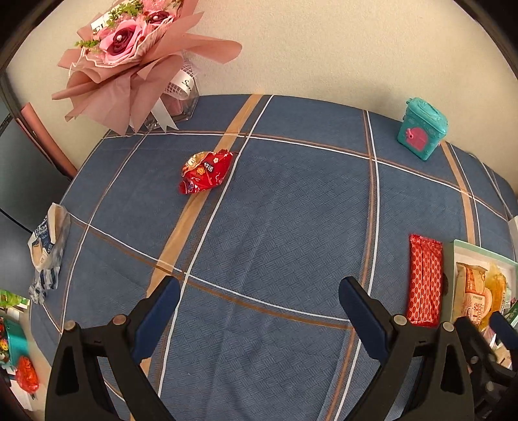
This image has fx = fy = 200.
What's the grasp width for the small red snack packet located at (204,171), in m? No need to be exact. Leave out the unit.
0.06
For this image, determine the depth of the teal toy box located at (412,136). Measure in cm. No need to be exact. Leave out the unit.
24
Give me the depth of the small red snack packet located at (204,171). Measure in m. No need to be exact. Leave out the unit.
0.23
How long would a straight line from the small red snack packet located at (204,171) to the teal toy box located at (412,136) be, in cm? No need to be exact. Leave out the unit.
34
